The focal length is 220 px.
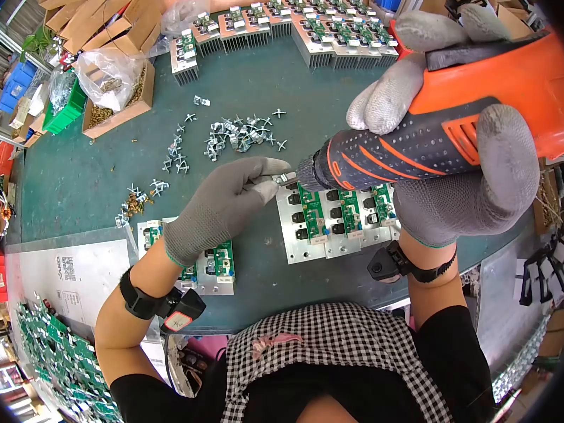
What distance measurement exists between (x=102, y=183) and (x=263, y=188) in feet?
1.382

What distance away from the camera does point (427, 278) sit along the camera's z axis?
0.196m

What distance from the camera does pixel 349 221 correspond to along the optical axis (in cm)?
30.1

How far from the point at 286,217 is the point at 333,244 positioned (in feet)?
0.264

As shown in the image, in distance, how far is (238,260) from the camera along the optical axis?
35.4 cm

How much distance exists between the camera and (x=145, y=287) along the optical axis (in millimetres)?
181

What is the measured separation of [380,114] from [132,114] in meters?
0.508

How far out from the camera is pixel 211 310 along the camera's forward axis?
341 millimetres

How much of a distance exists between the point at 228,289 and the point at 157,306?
0.118m

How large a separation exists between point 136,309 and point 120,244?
0.253 m

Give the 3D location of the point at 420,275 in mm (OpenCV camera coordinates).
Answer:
(156, 73, 201)

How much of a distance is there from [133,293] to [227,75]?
435 mm

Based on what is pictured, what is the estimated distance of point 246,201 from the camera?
0.210 meters

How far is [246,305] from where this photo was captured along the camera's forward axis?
34.7 centimetres

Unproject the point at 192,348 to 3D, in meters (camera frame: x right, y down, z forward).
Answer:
(-0.349, 0.559, 0.692)

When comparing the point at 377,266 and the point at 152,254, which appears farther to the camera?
the point at 377,266

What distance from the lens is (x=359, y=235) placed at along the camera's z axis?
291 mm

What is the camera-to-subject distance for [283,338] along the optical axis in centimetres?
22.1

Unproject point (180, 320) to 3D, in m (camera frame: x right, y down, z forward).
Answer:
(-0.117, 0.130, 0.212)
